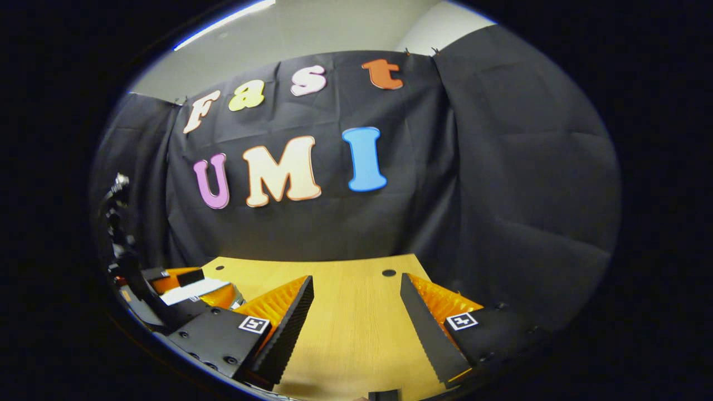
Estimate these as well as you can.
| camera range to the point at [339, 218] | 83.7 centimetres |
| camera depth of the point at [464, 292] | 78.8 centimetres |
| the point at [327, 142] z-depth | 78.4 centimetres |
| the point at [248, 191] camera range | 79.6 centimetres |
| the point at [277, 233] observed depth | 83.4 centimetres |
